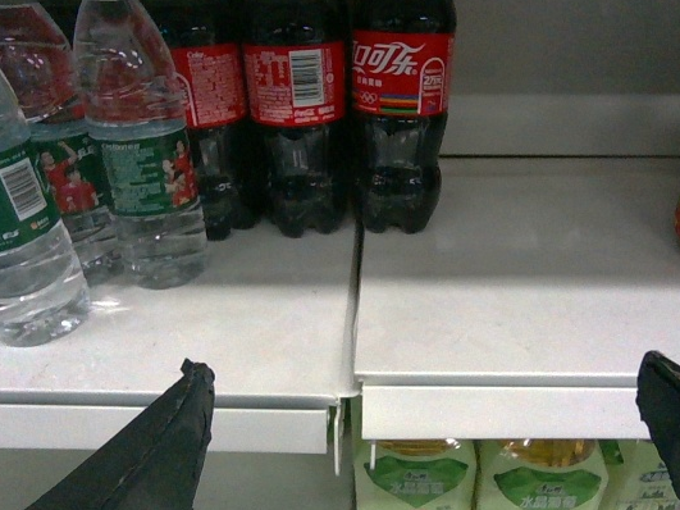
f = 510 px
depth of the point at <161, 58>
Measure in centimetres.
Around 33.4 centimetres.
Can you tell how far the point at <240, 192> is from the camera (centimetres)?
Around 44.3 centimetres.
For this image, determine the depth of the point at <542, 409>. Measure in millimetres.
Around 282 millimetres.
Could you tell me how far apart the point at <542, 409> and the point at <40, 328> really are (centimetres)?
Around 30.9 centimetres.
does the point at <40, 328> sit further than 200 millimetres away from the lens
Yes.
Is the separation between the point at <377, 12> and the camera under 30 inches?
Yes.
